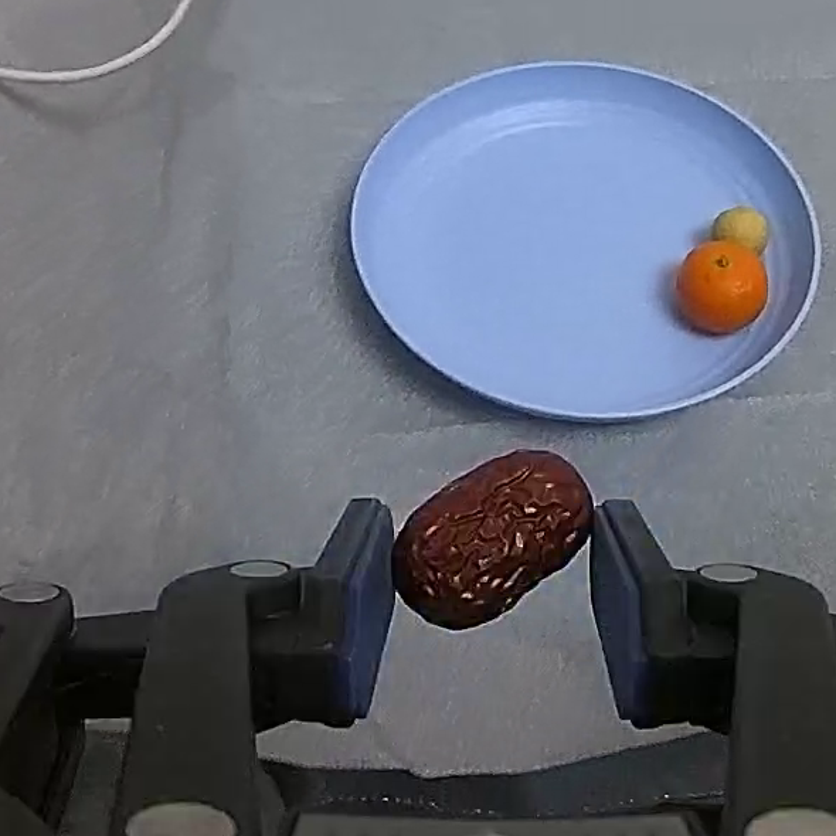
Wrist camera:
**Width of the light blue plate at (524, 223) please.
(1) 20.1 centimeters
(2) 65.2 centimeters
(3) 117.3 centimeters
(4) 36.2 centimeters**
1

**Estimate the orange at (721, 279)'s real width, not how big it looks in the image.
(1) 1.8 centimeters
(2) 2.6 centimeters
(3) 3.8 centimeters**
3

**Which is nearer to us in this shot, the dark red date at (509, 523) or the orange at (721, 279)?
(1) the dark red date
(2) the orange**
1

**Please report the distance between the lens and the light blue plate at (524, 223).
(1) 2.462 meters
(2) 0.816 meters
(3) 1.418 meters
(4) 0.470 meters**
4

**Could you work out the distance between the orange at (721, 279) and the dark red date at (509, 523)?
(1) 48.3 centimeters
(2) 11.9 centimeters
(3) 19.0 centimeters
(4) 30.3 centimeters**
4

